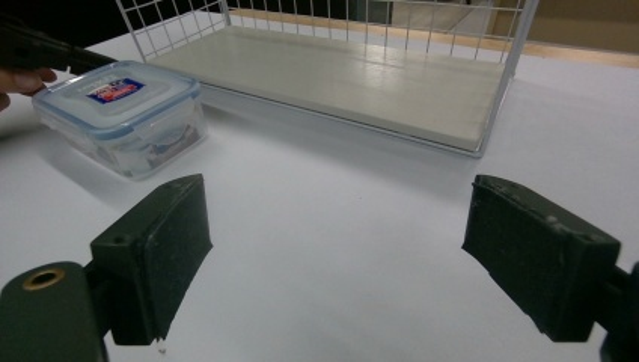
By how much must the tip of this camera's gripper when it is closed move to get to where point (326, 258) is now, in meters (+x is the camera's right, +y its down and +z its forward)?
(-0.004, 0.036, 0.078)

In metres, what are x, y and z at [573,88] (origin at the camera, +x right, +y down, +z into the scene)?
(0.241, -0.088, 0.306)

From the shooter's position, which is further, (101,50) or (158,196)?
(101,50)

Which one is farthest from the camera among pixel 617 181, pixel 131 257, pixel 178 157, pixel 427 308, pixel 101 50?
pixel 101 50

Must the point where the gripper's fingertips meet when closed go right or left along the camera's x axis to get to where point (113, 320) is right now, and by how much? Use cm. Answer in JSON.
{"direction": "left", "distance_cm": 5.2}

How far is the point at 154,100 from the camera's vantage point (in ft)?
0.848

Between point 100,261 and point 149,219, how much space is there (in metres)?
0.012

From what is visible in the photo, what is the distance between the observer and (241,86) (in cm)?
34.2

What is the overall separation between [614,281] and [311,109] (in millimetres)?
269

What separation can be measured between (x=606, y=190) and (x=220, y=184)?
0.261m

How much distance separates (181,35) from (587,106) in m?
0.551

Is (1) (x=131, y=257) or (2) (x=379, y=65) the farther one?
(2) (x=379, y=65)

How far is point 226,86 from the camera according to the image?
355 millimetres

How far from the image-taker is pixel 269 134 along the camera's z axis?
11.57 inches

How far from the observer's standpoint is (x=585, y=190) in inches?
8.20

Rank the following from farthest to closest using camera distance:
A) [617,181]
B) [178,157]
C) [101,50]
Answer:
[101,50] > [178,157] > [617,181]

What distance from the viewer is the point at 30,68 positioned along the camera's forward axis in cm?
28.2

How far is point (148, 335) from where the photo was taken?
6.9cm

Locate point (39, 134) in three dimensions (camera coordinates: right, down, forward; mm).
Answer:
(-288, -49, 336)

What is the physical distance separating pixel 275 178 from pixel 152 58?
33.7 cm

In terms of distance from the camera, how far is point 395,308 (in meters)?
0.164

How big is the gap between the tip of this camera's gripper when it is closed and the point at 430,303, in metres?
0.088

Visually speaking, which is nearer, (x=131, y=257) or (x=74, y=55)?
(x=131, y=257)

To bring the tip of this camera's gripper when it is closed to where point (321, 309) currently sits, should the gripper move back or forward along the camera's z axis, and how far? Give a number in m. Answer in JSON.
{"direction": "forward", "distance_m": 0.055}

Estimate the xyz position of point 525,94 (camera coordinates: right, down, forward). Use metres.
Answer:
(0.195, -0.082, 0.305)

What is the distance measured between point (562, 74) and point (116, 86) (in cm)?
42.4

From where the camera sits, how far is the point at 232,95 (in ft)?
1.178
